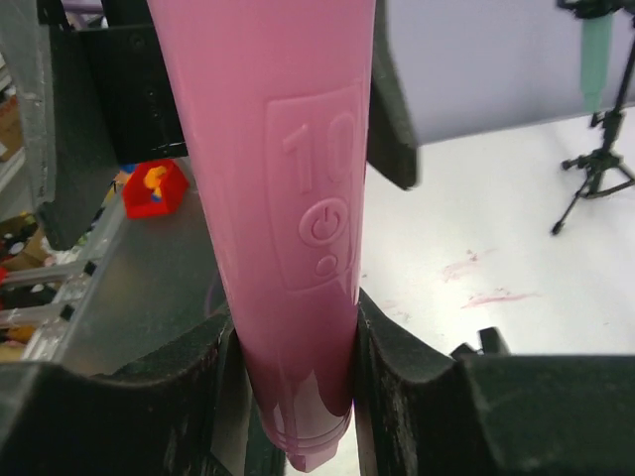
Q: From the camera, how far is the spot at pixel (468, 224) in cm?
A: Roughly 67.4 centimeters.
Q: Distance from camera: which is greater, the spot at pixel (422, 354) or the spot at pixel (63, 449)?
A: The spot at pixel (422, 354) is further.
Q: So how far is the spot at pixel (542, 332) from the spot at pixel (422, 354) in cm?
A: The distance is about 53.6 centimeters.
